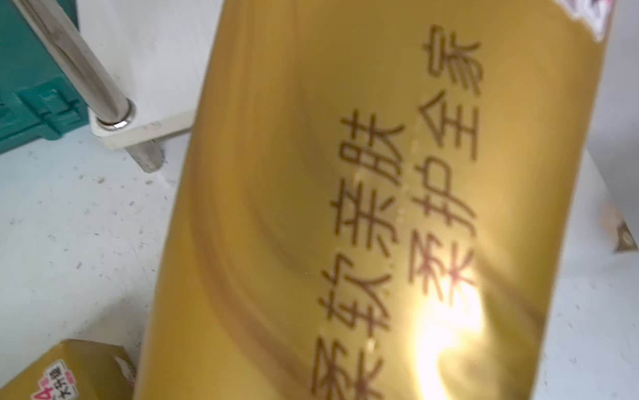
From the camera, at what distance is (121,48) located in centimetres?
30.5

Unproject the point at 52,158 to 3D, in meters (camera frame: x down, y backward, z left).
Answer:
(-0.037, -0.334, 0.259)

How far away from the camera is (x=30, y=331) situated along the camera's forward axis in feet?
0.873

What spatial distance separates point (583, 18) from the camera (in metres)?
0.064

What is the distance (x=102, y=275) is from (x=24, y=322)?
6.5cm

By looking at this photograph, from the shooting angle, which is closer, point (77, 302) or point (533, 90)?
point (533, 90)

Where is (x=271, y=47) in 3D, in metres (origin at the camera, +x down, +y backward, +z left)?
(-0.024, -0.060, 0.008)

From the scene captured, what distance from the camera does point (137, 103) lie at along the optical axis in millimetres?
278

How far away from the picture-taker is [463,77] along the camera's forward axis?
0.057 m

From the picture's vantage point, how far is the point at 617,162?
33.5 cm

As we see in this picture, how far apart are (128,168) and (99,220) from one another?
53mm

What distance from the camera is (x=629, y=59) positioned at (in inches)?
15.45

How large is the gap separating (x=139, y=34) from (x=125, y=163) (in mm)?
110

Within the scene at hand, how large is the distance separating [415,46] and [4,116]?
387 mm

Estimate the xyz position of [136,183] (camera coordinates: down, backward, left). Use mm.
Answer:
(-14, -322, 171)

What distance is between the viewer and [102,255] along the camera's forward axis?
293 mm

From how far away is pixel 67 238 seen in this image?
299 mm

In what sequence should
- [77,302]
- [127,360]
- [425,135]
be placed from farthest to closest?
[77,302] > [127,360] > [425,135]

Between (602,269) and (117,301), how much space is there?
0.405 m

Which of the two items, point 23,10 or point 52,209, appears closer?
point 23,10

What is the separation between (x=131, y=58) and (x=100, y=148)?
9.4 centimetres

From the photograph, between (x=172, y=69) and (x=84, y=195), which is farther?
(x=84, y=195)

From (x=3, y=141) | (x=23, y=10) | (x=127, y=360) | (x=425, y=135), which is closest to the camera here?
(x=425, y=135)
